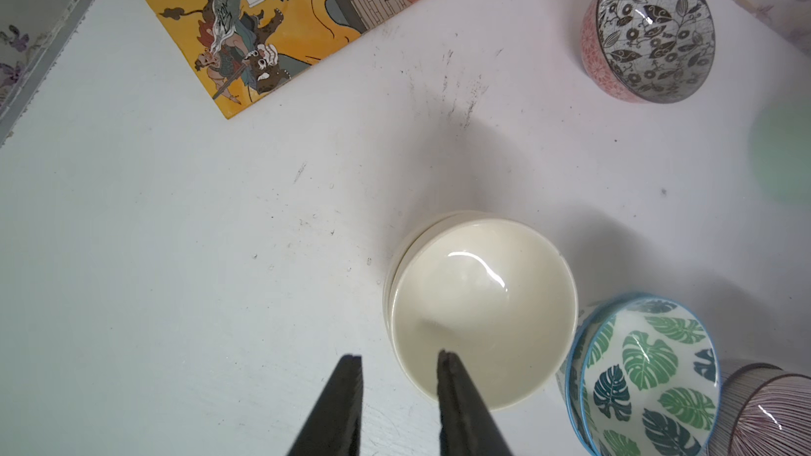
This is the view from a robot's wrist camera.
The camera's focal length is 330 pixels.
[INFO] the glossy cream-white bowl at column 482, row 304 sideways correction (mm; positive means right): +60
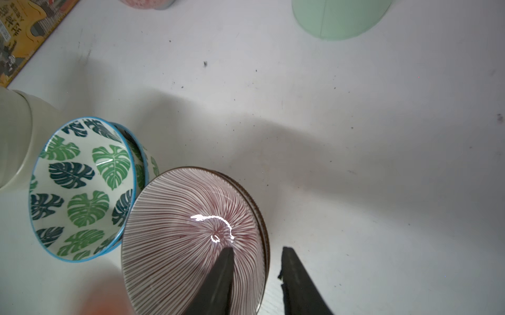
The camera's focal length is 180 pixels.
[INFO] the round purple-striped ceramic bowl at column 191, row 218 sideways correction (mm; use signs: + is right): -57
